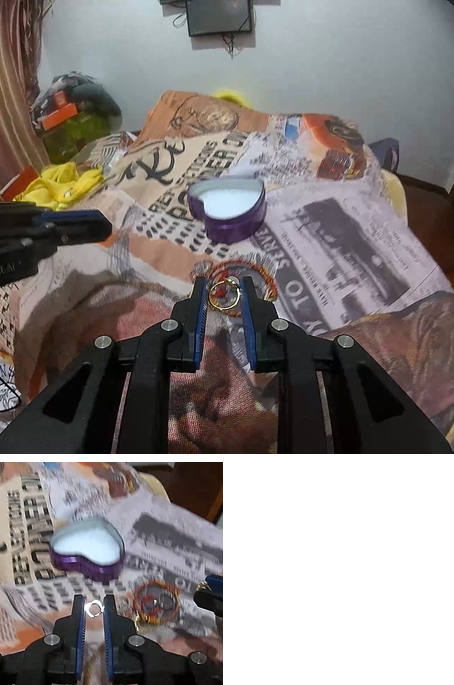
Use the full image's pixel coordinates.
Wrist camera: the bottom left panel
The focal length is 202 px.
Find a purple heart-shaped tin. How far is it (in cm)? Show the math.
Location: (88, 553)
Edges: (54, 534), (124, 557)
Size in pixels = √((124 - 54)² + (557 - 534)²) = 74 px
Actual size ≈ 10.1 cm
Distance = focal length × actual size / size in pixels = 202 × 10.1 / 74 = 27.6 cm
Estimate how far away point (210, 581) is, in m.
0.17
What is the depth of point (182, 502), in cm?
171.9
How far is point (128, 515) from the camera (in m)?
0.37
